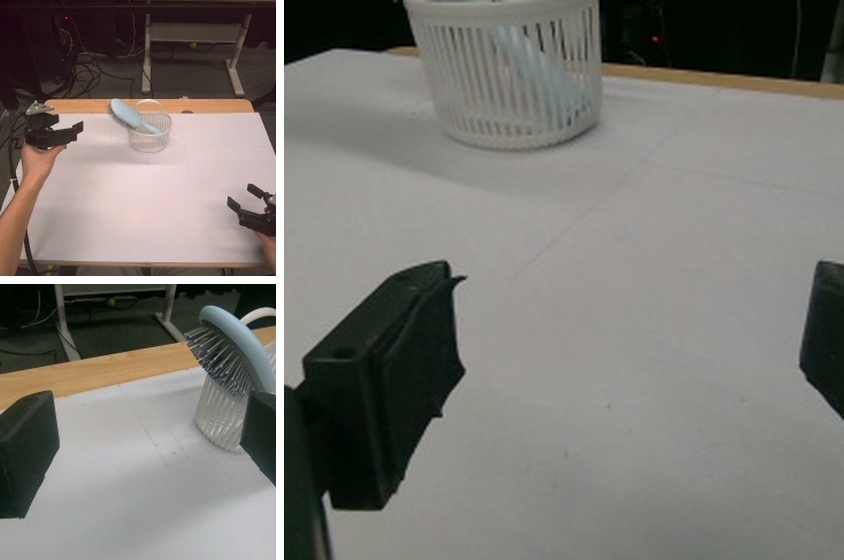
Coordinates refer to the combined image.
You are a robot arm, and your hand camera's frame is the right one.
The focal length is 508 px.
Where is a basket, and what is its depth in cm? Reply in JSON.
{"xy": [507, 73], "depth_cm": 30.7}
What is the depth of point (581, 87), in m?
0.334
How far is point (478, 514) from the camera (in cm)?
14.8
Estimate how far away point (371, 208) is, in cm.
29.7
